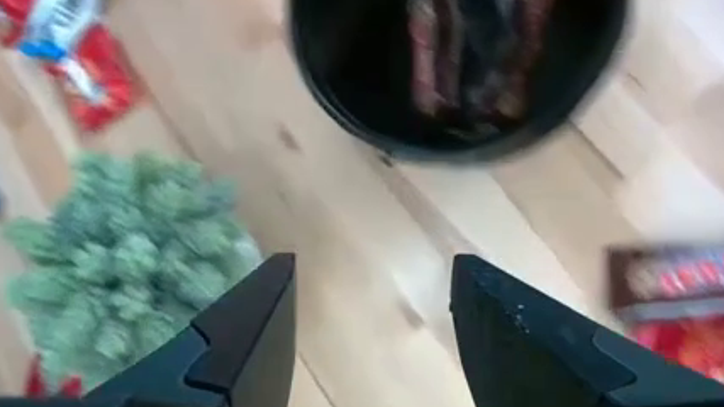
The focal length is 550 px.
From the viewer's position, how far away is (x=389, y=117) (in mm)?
299

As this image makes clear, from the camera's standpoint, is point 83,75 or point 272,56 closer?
point 272,56

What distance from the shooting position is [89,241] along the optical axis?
0.281 meters

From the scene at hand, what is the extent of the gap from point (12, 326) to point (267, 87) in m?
0.318

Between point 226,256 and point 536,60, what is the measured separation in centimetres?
20.3

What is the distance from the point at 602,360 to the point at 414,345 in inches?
11.67

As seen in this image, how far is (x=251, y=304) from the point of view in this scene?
8.2 cm

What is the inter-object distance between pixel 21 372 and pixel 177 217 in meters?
0.297

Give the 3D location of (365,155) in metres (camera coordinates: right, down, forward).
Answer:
(0.002, -0.032, 0.364)

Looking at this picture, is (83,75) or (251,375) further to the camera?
(83,75)

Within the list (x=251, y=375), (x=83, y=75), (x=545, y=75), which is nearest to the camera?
(x=251, y=375)

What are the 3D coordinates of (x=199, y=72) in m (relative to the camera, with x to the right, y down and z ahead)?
(-0.122, -0.099, 0.407)

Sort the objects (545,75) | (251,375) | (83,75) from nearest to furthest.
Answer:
(251,375) < (545,75) < (83,75)

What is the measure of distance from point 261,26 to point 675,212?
28.8 cm

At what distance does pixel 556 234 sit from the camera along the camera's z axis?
1.069 ft

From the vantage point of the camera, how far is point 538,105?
31.2 centimetres

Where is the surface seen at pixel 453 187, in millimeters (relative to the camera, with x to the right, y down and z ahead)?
(56, -10, 346)

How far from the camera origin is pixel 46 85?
1.504 feet

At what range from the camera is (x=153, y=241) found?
28.2cm

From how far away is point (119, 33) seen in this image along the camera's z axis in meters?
0.432

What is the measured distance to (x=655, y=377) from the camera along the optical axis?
0.062m

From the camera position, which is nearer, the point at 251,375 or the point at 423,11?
the point at 251,375
